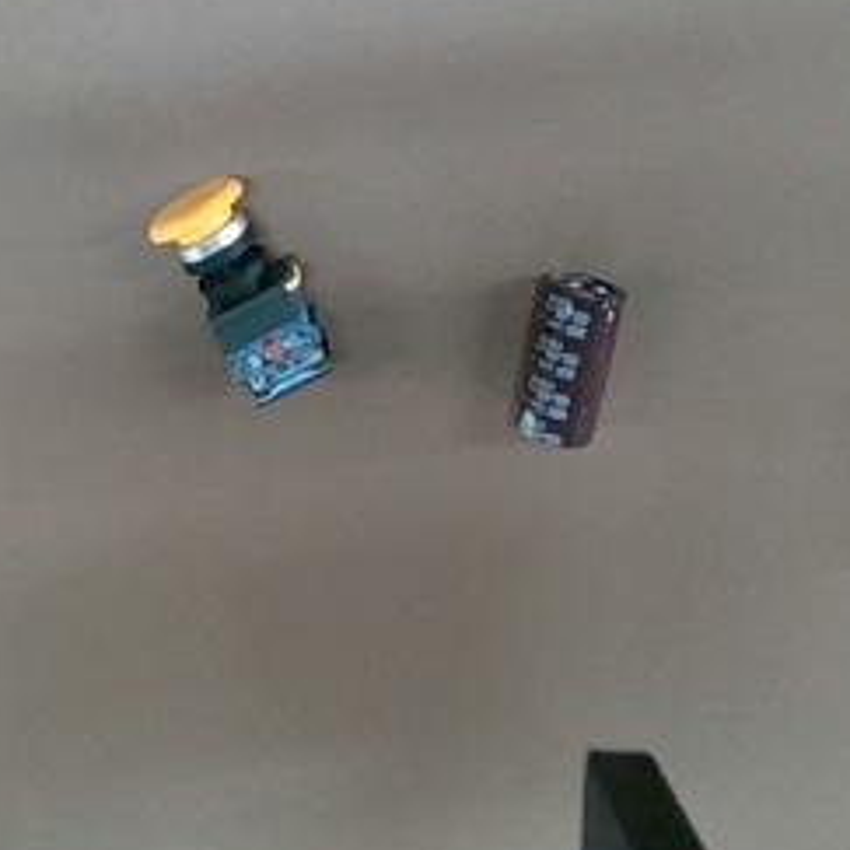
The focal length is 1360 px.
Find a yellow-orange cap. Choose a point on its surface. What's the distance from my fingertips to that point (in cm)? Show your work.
Where the fingertips would meet: at (199, 785), depth ≈ 16.4 cm
Yellow-orange cap: at (204, 208), depth ≈ 48.2 cm
Forward = object depth - fingertip depth = 48.2 - 16.4 = 31.8 cm
Right of the fingertips ≈ -1.9 cm
Down from the fingertips ≈ -9.0 cm
Total distance = sqrt(forward^2 + right^2 + down^2) = sqrt(31.8^2 + (-1.9)^2 + (-9.0)^2) = 33.1 cm
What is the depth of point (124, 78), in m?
0.50
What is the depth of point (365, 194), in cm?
51.0
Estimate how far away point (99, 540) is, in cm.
55.3
